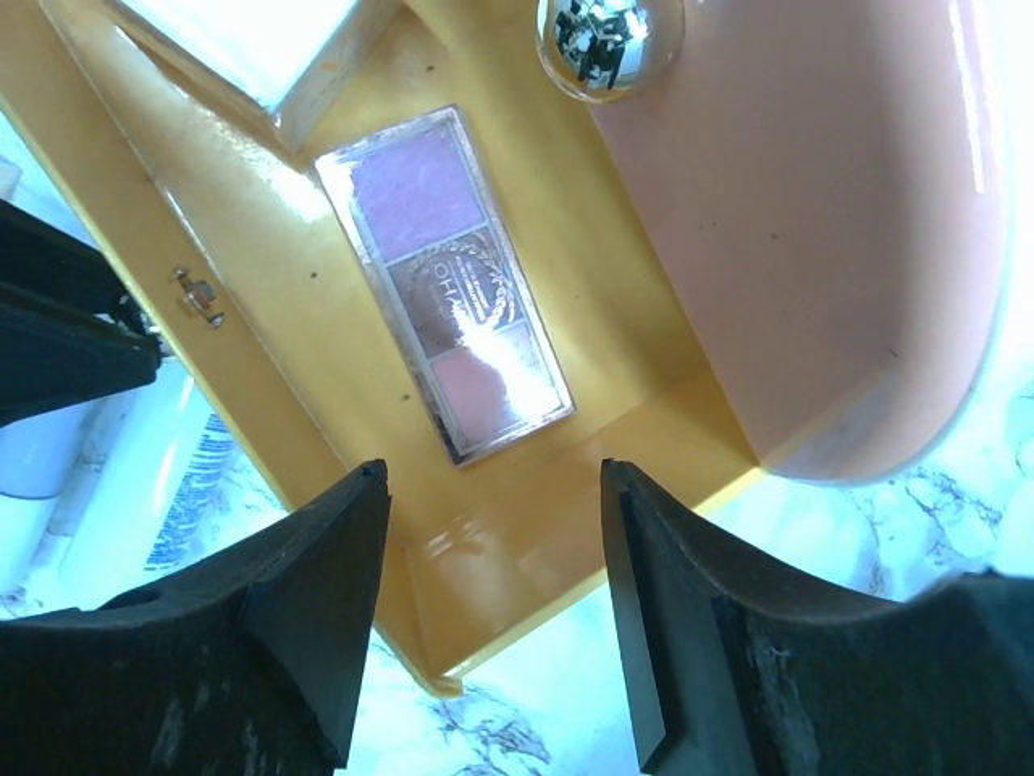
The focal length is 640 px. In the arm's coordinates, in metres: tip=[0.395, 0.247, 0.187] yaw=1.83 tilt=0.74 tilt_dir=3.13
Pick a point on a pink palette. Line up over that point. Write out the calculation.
Pink palette: pixel (407, 189)
Where the gripper would land: (459, 423)
Offset right in the picture ~ -0.014 m
Offset up in the picture ~ 0.074 m
Picture right, in the arm's axes = (cos(yaw), sin(yaw)) = (cos(1.83), sin(1.83)) = (-0.256, 0.967)
Picture up, in the arm's axes = (-sin(yaw), cos(yaw)) = (-0.967, -0.256)
Move = offset right * picture right + offset up * picture up = -0.014 * (-0.256, 0.967) + 0.074 * (-0.967, -0.256) = (-0.068, -0.032) m
Goal = tip + move = (0.395, 0.247) + (-0.068, -0.032) = (0.327, 0.215) m
Distance to move = sqrt((-0.068)**2 + (-0.032)**2) = 0.075 m
Lined up to begin with (within 0.02 m)? 0.075 >= 0.02, so no
